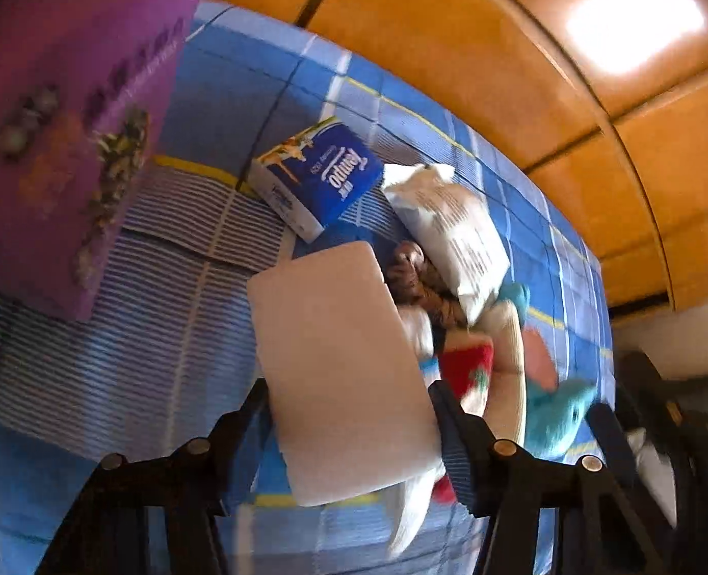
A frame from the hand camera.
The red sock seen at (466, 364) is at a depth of 174mm.
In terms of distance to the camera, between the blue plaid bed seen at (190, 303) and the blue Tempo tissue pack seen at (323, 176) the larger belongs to the blue Tempo tissue pack.
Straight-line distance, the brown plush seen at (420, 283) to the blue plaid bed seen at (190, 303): 136mm.
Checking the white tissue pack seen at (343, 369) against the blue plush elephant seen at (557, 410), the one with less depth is the white tissue pack.
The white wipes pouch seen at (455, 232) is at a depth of 195mm.
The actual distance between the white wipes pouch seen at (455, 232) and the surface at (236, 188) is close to 138mm.
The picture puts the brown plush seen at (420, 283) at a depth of 198mm.
